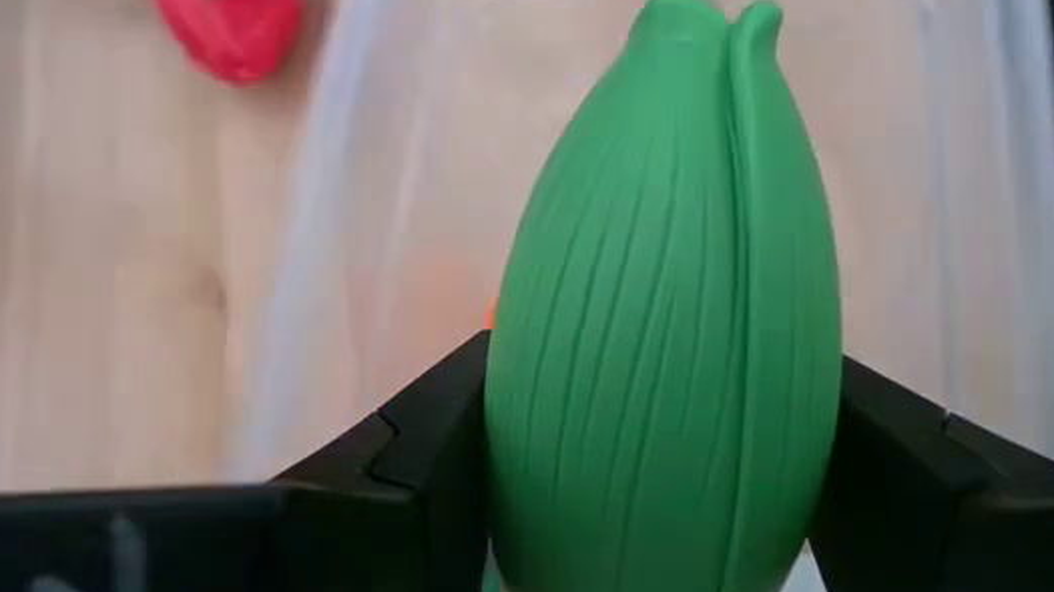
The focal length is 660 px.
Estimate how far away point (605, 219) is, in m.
0.073
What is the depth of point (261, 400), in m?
0.204
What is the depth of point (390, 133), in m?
0.220
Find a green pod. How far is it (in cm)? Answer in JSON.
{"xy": [665, 380], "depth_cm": 6.9}
